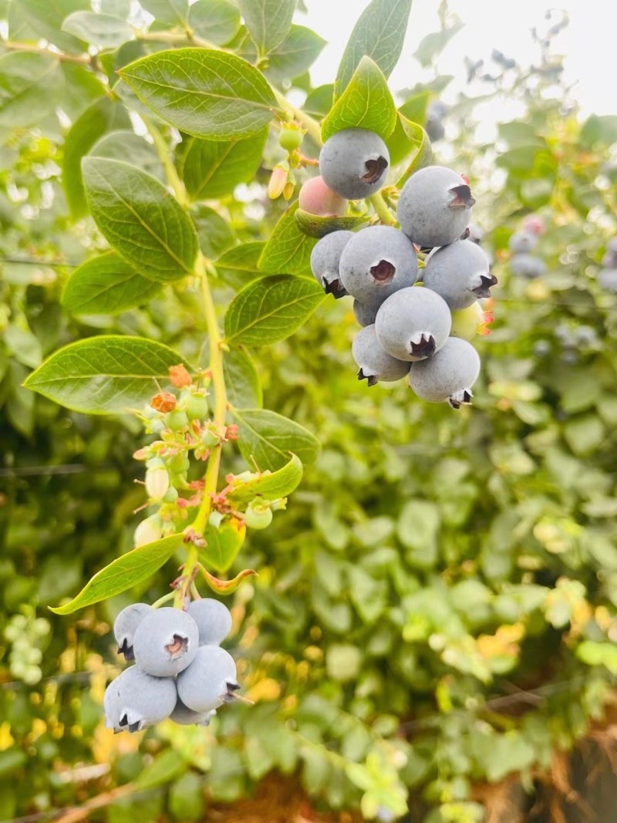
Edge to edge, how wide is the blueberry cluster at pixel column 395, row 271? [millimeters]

Just about 32mm.

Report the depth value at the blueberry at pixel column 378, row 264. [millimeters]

176mm, roughly.

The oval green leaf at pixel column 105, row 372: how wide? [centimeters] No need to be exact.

Looks like 2cm.

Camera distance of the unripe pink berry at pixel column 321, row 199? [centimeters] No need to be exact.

The camera is 20cm from the unripe pink berry at pixel column 321, row 199.

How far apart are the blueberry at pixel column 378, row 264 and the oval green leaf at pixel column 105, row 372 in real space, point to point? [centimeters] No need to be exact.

9cm

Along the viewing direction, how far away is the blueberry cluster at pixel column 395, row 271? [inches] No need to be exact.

I'd estimate 7in.

